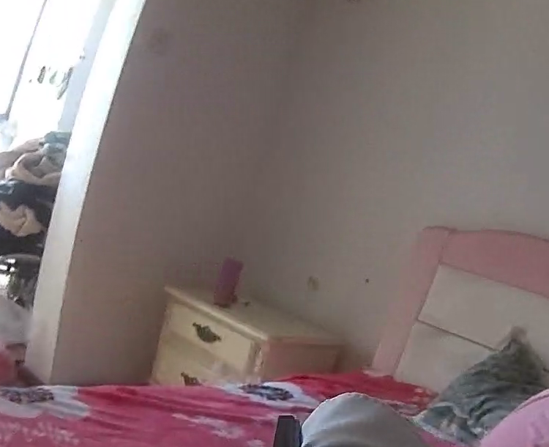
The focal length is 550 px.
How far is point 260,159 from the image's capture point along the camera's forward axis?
2.29 metres

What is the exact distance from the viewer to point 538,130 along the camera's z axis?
1572 mm

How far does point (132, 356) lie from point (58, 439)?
4.138 feet

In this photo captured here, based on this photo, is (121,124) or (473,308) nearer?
(473,308)

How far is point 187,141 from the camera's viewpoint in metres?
2.06

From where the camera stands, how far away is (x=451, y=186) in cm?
174.6

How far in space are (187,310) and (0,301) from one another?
0.77m

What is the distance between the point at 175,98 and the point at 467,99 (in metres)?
1.03

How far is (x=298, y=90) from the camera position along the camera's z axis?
7.504 ft

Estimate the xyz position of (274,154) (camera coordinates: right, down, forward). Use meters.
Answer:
(0.000, -0.285, 2.300)

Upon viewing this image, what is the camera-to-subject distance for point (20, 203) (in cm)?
202.9

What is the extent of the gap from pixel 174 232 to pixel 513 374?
130.1 centimetres

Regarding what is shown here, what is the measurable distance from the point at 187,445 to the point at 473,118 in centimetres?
138.1

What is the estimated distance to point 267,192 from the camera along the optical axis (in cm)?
228.5

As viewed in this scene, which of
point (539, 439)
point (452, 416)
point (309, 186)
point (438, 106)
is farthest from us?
point (309, 186)

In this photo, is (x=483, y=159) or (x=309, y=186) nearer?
(x=483, y=159)

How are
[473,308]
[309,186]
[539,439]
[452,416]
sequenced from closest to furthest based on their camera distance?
1. [539,439]
2. [452,416]
3. [473,308]
4. [309,186]

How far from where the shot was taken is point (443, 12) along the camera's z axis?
1.88m

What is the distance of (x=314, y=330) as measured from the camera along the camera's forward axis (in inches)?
73.28

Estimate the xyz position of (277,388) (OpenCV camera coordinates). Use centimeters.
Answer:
(0.4, 39.4, 129.0)

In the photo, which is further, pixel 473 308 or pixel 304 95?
pixel 304 95

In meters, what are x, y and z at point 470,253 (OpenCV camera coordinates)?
(0.584, 0.081, 1.589)

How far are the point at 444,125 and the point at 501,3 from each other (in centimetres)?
50.6
